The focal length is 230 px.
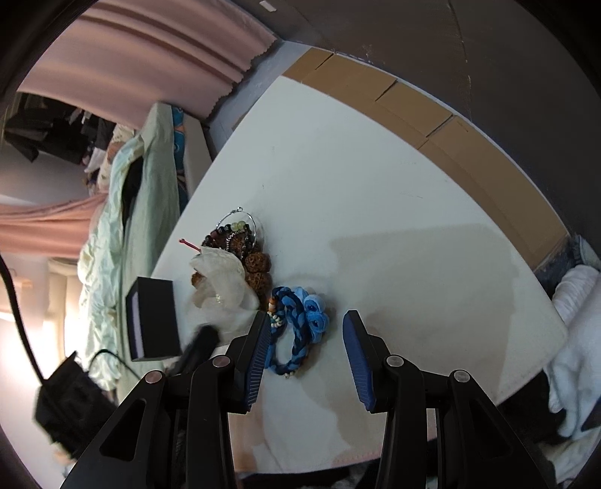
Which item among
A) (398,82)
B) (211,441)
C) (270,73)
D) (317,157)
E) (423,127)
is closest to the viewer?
(211,441)

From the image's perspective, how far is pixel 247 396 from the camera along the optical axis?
68 millimetres

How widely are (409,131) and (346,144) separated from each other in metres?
0.556

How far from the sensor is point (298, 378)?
155 mm

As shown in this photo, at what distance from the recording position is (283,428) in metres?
0.156

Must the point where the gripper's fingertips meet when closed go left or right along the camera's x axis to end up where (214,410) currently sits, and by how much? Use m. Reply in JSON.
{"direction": "left", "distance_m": 0.027}

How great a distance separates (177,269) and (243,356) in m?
0.270

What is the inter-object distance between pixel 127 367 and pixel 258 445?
648mm

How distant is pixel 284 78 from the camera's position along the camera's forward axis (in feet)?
0.691

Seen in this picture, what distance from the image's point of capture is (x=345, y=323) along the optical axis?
0.114m

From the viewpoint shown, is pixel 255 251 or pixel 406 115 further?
pixel 406 115

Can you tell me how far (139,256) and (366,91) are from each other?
87.4 cm

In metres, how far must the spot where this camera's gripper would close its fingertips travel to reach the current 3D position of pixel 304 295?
0.020

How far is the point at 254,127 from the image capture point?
22.8cm

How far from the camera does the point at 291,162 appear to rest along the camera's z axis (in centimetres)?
18.4

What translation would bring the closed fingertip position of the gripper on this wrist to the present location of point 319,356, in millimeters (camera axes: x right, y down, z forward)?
(10, 29, 18)

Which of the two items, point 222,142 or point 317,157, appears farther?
point 222,142

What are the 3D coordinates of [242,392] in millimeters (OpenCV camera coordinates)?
(-21, 45, 68)

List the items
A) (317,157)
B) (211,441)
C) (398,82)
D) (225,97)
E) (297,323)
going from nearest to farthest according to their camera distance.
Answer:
(211,441), (297,323), (317,157), (398,82), (225,97)

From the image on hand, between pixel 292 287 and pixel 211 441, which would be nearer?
pixel 211 441

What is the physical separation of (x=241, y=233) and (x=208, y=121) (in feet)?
5.357

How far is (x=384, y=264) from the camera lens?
0.419ft

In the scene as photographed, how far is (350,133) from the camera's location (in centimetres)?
15.0

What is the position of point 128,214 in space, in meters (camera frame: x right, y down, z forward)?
(-0.612, -0.157, 0.631)

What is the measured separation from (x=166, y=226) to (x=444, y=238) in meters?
0.620

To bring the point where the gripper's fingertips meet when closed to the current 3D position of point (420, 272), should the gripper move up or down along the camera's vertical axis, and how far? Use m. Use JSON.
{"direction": "up", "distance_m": 0.029}

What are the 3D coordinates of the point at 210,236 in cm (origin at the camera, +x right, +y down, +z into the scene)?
(-8.4, -2.0, 19.7)
